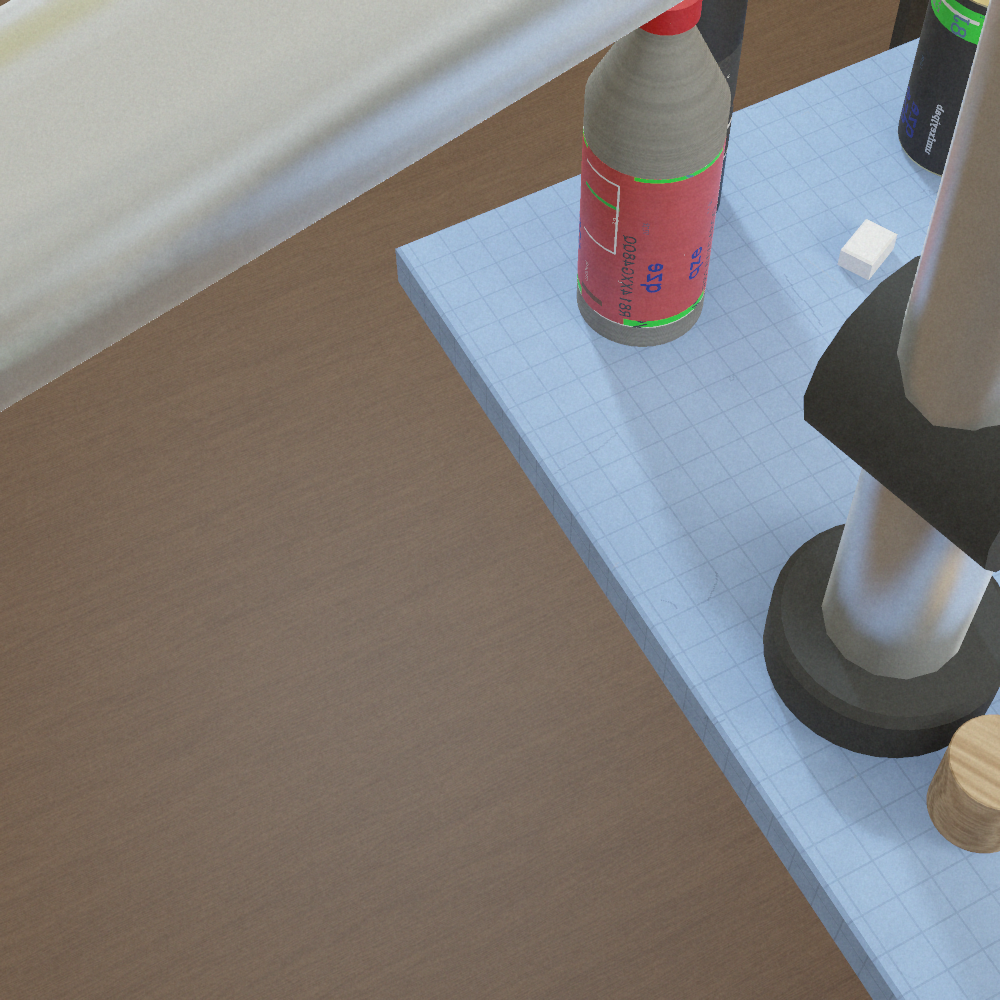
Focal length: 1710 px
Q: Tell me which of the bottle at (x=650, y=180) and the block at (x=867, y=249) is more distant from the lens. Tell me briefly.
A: The block is further.
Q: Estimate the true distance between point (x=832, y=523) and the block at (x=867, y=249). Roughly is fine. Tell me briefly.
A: About 6 inches.
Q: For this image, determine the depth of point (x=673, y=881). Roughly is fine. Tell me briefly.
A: 65 inches or so.
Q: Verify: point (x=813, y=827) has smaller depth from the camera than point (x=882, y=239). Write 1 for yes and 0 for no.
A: 1
